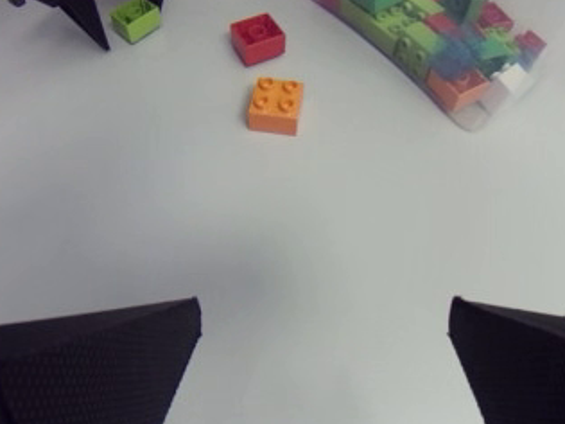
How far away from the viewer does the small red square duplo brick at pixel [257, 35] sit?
289 millimeters from the camera.
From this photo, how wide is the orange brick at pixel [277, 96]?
It measures about 31 millimeters.
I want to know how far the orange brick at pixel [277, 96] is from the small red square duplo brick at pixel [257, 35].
Roughly 71 millimeters in a straight line.
